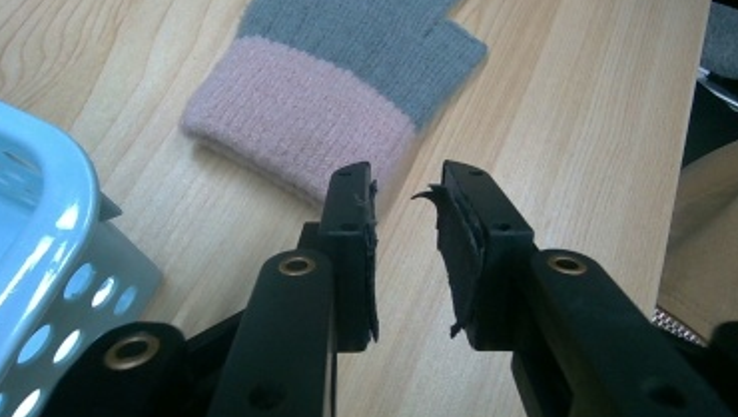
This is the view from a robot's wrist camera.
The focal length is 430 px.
Question: How far does the spot at pixel [224, 184] lie from the point of view of this shot? No need to be exact. Answer in a sentence.
Answer: The spot at pixel [224, 184] sits about 17 centimetres away.

Question: Quick one: depth of the spot at pixel [114, 8]? No need to be exact. Tell me briefly.
Answer: Depth: 19 centimetres.

Question: how far is the spot at pixel [346, 200] from the spot at pixel [729, 360] in real life
No need to be exact. Tell me briefly.
Answer: Straight line: 7 centimetres.

Question: Which has the larger depth value, the spot at pixel [509, 244] or the spot at pixel [102, 4]? Answer in a sentence.
Answer: The spot at pixel [102, 4] is deeper.

Question: I want to know how far the spot at pixel [346, 200] is from the camera. No need to be exact. Tell me briefly.
Answer: Approximately 9 centimetres.

